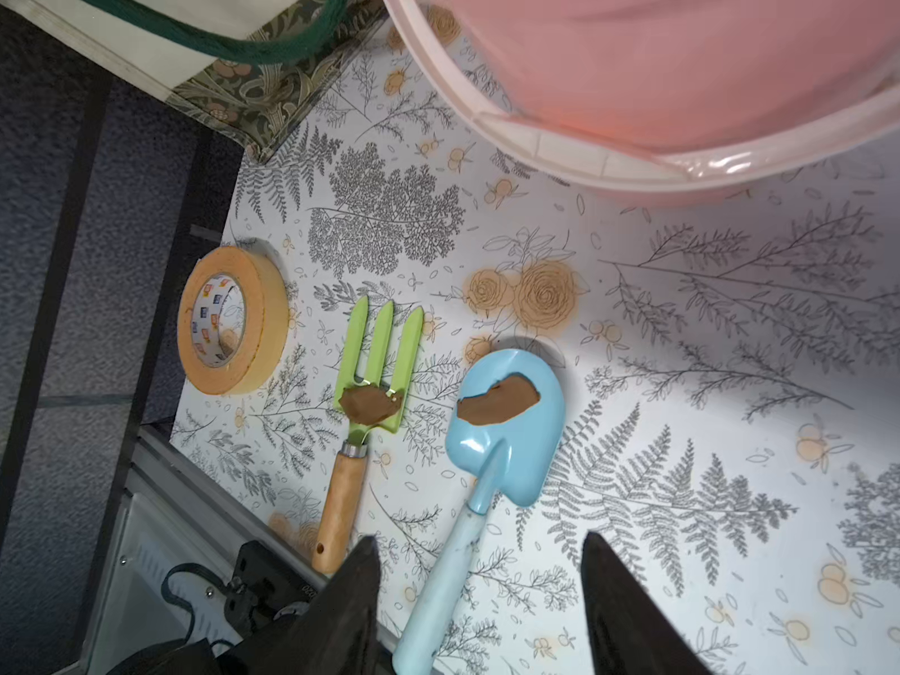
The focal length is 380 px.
> Find: distance between gripper tips and the tape roll at x=232, y=321.
Estimated at 362 millimeters.
> Compute the distance along the gripper's forward axis from the finger tips to the light-blue hand trowel at x=506, y=435.
Roughly 126 millimeters.
> Identify whether the light-blue hand trowel at x=506, y=435 is left or right of the gripper in the image.
I'd say right.
